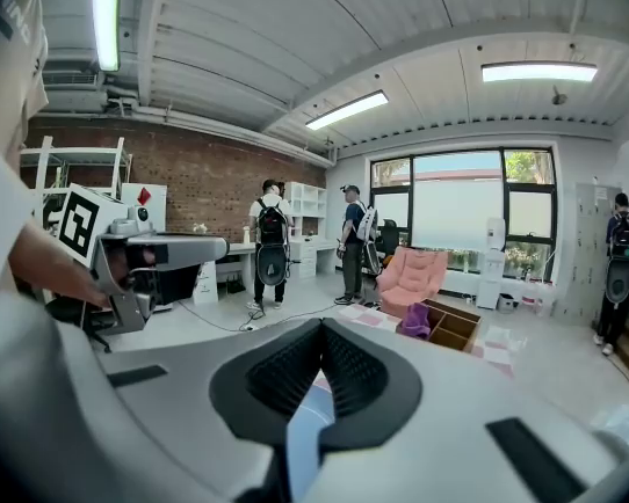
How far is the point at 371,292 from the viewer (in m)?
2.85

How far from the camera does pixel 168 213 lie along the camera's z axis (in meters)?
2.12

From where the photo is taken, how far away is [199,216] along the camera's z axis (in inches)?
95.86

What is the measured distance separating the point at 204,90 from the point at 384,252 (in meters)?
3.72

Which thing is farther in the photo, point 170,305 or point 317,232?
point 317,232

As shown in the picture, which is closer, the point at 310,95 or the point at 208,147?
the point at 310,95

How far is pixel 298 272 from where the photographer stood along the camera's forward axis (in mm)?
3208

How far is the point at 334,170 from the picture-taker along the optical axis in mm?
3988

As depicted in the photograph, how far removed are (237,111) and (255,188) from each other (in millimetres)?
1361

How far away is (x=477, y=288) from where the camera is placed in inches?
85.70

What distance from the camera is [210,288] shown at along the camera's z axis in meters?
2.23

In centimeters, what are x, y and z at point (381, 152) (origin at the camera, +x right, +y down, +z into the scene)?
(136.4, -202.7, 310.0)

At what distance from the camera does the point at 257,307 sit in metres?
2.21

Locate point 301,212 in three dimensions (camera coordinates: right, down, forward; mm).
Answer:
(-273, -778, 3449)

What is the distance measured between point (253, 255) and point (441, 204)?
3.42 meters

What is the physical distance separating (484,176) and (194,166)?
4771 mm
